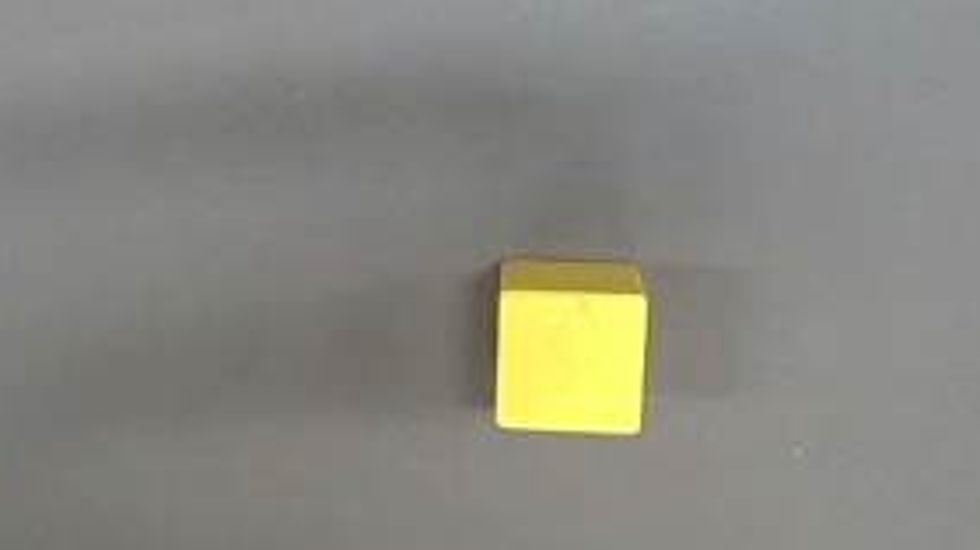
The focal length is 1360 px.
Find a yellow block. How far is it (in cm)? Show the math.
Position in the image: (568, 317)
Endpoints: (572, 264), (572, 432)
Size in the image = 432 − 264 = 168 px
Real size ≈ 5.8 cm
Depth = focal length × real size / size in the image = 1360 × 5.8 / 168 = 47.0 cm
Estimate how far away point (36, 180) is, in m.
0.51
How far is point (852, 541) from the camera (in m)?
0.51
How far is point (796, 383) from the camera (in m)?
0.51
